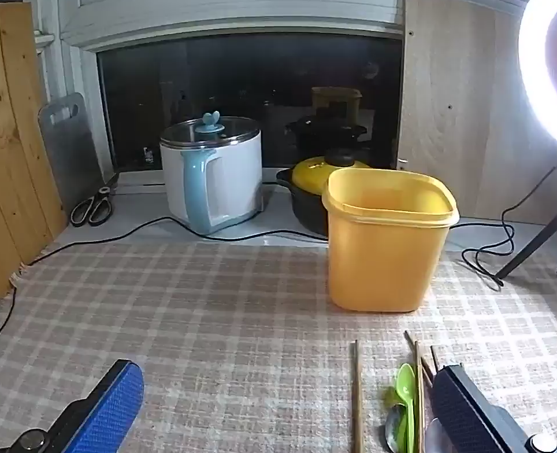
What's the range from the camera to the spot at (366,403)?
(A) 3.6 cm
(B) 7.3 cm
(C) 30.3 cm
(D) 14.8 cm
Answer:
C
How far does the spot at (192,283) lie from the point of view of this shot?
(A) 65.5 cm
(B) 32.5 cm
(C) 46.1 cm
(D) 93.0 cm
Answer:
C
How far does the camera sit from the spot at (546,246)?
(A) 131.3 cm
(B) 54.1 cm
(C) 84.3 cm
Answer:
B
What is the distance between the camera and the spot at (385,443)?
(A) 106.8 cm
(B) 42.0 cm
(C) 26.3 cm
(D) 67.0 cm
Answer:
C
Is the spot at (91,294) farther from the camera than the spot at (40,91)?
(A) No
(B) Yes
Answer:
A
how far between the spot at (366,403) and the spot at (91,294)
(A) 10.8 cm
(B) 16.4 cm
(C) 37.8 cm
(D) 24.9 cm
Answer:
C
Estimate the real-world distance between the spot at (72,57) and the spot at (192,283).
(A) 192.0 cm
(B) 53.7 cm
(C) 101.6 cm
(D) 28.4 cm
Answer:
B
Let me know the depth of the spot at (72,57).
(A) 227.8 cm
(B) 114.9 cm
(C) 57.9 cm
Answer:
C
